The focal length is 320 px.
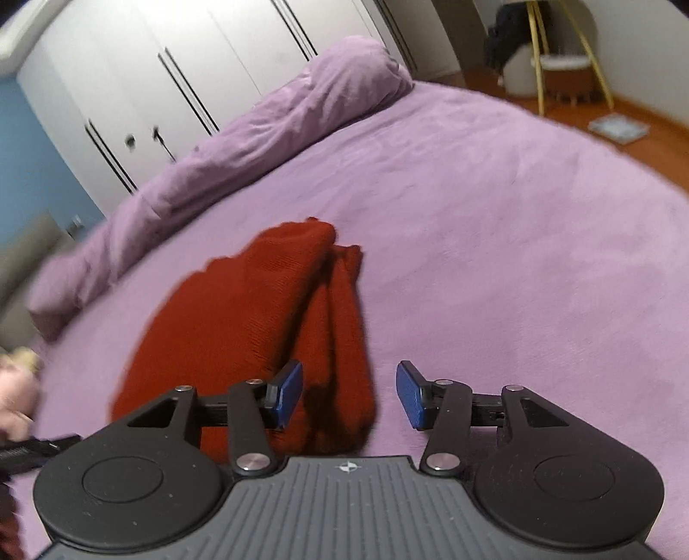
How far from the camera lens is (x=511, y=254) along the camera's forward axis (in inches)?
7.90

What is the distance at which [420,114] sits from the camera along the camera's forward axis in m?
0.485

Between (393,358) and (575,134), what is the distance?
316mm

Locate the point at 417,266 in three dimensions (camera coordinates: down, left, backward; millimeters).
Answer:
(-18, -53, -240)

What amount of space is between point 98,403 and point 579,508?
0.530 m

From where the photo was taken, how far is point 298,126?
667 millimetres

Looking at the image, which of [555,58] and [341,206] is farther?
[555,58]

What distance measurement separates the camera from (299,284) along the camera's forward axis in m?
0.214

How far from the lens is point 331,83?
2.079 ft

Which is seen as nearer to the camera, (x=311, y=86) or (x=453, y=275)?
(x=453, y=275)

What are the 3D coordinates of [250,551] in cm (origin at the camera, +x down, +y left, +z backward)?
(3.8, 1.4, -3.4)

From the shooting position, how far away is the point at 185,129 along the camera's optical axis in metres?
1.673

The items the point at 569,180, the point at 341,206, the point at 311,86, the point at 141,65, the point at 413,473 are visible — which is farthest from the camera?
the point at 141,65

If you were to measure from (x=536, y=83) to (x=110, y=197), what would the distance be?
3045mm

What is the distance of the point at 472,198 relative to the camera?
26.2cm

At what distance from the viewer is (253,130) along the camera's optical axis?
2.303ft

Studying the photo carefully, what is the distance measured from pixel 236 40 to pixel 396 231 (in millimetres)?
1925

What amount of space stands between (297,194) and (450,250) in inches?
12.46

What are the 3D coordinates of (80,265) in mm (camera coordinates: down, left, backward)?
(-86, 928, -821)

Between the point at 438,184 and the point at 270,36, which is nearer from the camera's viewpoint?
the point at 438,184

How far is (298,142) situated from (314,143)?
0.126 ft

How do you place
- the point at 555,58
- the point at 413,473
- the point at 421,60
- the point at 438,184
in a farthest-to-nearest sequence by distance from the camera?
1. the point at 421,60
2. the point at 555,58
3. the point at 438,184
4. the point at 413,473

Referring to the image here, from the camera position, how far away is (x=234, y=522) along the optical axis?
0.039 m
